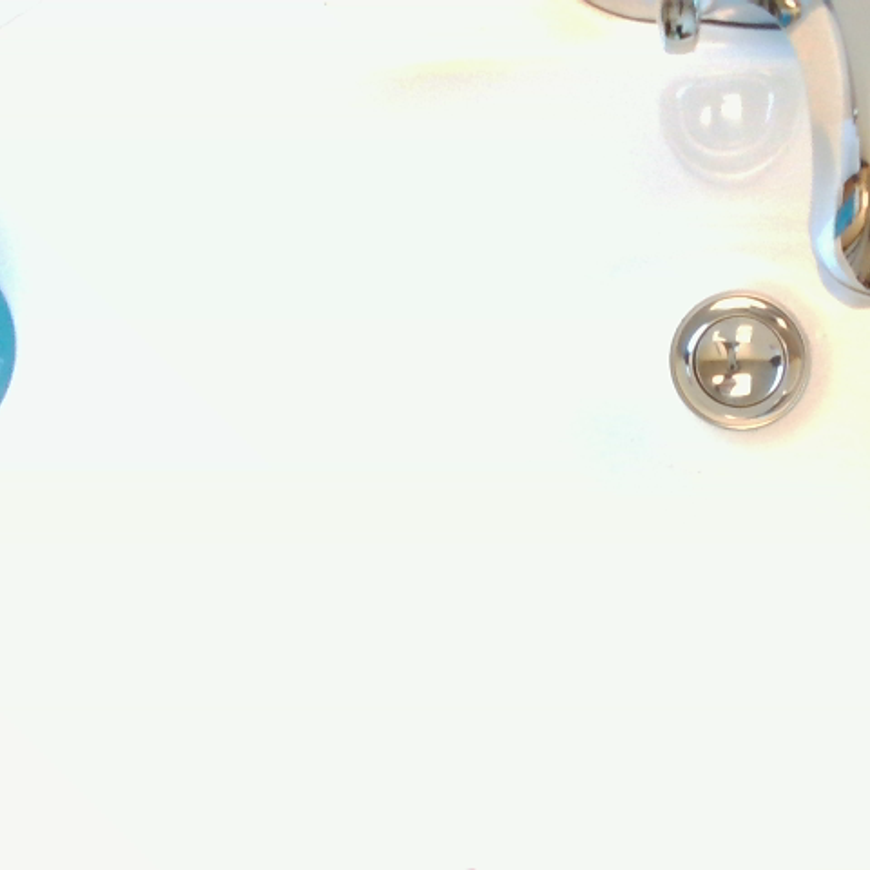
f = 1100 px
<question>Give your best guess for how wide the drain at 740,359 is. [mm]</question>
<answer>49 mm</answer>
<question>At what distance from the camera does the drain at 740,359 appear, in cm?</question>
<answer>39.5 cm</answer>
